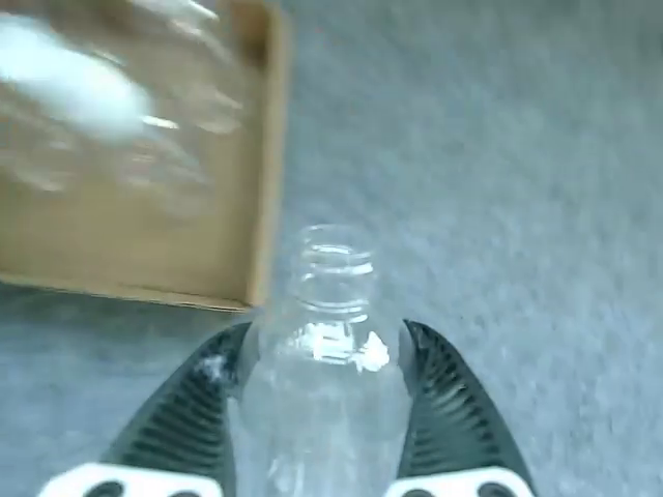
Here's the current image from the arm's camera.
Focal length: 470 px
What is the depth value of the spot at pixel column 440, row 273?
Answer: 28.6 cm
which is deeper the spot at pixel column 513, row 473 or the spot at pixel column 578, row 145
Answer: The spot at pixel column 578, row 145
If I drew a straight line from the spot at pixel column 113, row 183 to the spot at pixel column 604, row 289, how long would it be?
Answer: 30.5 cm
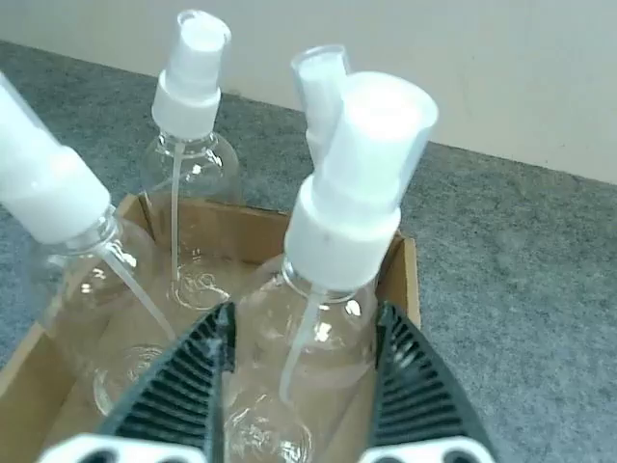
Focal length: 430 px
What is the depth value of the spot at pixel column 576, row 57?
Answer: 30.6 cm
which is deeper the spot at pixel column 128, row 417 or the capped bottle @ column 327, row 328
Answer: The capped bottle @ column 327, row 328
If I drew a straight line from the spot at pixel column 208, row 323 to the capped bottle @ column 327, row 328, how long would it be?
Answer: 2.9 cm
